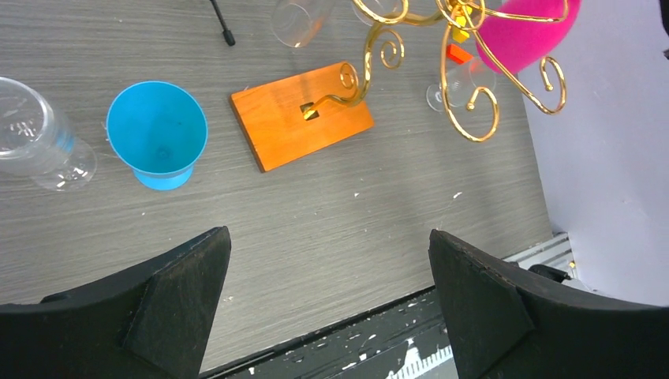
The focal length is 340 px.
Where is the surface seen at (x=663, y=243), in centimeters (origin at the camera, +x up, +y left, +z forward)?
(-10.5, -65.1, 66.9)

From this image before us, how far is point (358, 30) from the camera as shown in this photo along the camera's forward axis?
61.9 centimetres

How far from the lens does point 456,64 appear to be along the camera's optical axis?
0.726 meters

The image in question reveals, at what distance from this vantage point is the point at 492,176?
0.735 meters

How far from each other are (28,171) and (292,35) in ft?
0.932

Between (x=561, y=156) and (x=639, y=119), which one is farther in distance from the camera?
(x=561, y=156)

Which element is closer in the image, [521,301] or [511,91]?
[521,301]

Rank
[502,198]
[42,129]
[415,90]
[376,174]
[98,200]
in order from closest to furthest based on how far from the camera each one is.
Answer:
[42,129] < [98,200] < [376,174] < [415,90] < [502,198]

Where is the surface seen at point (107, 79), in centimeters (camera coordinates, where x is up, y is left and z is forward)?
(14.1, 28.9, 42.9)

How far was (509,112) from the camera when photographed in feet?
2.588

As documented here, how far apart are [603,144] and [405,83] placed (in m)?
0.459

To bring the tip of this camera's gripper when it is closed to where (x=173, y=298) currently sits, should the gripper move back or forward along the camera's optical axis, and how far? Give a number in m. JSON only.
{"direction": "back", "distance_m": 0.052}

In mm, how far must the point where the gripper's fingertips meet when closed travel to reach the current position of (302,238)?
380

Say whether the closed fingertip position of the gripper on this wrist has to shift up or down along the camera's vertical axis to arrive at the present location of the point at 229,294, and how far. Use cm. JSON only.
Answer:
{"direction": "down", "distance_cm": 12.3}

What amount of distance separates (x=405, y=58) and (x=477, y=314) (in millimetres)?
643

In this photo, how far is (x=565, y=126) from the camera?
783 millimetres

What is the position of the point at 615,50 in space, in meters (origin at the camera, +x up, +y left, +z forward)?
(0.282, -0.565, 0.677)

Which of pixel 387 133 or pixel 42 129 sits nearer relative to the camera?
pixel 42 129

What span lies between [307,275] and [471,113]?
0.494 meters

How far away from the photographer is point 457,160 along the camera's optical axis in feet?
2.275

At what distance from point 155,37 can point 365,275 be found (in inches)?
18.46

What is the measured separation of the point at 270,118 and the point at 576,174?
2.351ft

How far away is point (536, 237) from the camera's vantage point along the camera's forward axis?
0.780 m

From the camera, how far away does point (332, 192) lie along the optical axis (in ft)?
1.823

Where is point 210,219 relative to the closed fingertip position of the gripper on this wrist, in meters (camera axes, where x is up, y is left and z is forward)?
(-0.021, 0.167, 0.317)

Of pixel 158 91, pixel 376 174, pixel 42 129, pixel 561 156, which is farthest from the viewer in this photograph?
pixel 561 156

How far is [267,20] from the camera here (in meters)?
0.540
